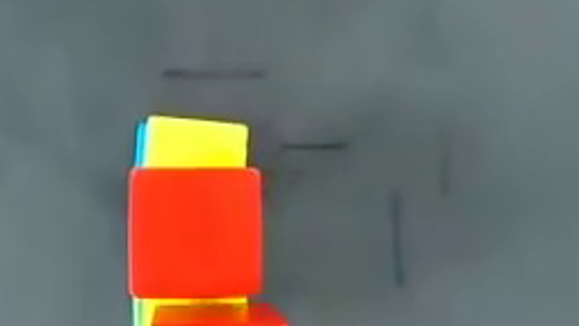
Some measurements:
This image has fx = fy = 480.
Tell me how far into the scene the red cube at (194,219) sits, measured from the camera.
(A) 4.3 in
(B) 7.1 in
(A) 4.3 in
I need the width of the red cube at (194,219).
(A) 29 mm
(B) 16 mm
(A) 29 mm
